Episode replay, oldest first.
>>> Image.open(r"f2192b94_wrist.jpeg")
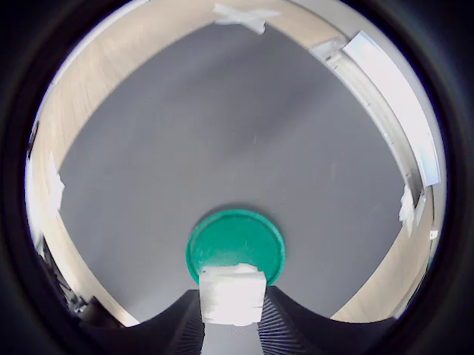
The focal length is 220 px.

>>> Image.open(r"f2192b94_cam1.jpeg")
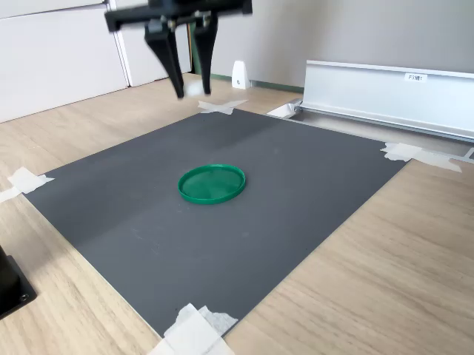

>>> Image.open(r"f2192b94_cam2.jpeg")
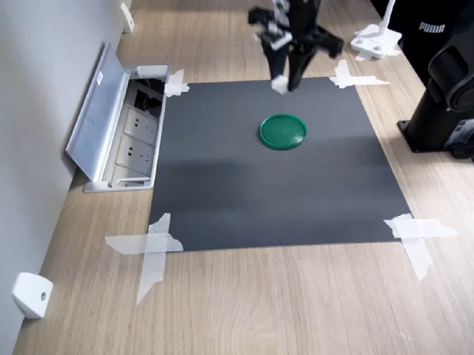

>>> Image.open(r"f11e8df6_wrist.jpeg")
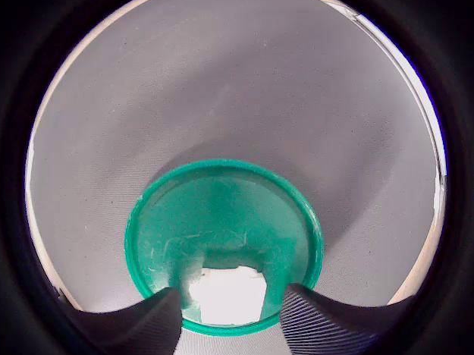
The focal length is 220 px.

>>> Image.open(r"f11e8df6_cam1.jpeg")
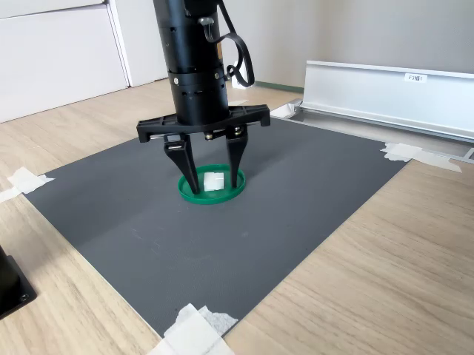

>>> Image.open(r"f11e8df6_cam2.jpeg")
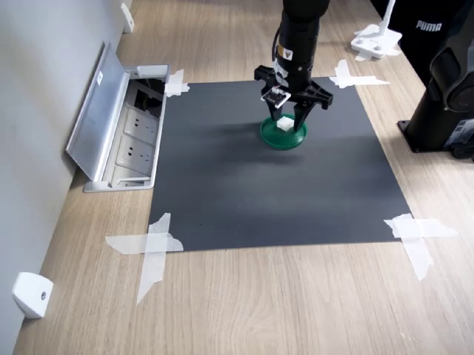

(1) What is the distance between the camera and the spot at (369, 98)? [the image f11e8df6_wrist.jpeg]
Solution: 8.9 cm
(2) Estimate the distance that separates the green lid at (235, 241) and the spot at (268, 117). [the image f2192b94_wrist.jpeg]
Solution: 11.5 cm
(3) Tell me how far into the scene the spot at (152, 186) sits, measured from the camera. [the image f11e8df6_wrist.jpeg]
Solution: 7.8 cm
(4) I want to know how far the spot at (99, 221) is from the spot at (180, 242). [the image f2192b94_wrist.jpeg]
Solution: 9.6 cm
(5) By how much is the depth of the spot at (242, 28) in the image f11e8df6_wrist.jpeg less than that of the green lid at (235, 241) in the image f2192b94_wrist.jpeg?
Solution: 9.3 cm
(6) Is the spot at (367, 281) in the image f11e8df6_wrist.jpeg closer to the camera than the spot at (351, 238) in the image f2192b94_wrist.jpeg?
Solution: yes
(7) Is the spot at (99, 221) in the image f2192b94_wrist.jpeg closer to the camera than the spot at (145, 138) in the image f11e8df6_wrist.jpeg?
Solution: no
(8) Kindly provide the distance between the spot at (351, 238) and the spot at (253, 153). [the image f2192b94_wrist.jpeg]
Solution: 13.8 cm
